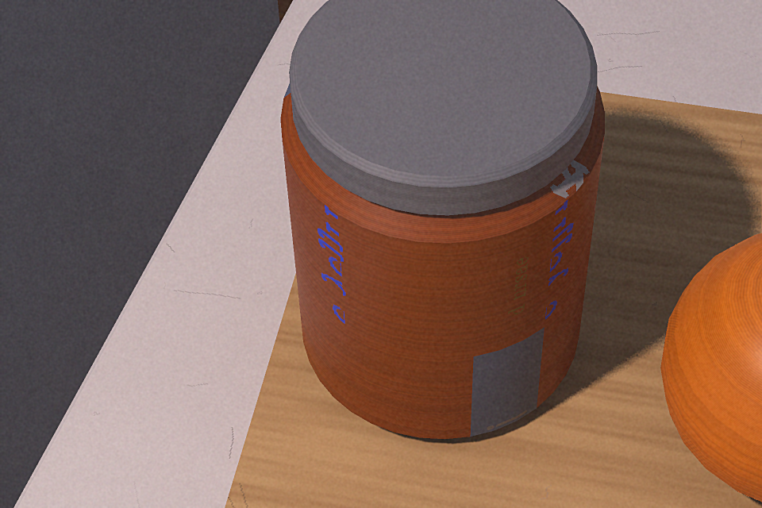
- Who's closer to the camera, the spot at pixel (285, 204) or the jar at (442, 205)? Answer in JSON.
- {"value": "jar at (442, 205)"}
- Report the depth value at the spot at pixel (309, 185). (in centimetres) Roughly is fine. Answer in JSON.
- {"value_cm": 44}
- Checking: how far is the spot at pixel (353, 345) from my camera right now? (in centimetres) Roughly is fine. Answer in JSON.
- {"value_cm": 48}
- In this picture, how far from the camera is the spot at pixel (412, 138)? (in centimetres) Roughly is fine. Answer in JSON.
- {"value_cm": 42}
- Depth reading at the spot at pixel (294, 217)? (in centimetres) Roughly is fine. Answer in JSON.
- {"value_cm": 46}
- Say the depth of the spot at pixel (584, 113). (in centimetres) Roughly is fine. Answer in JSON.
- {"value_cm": 43}
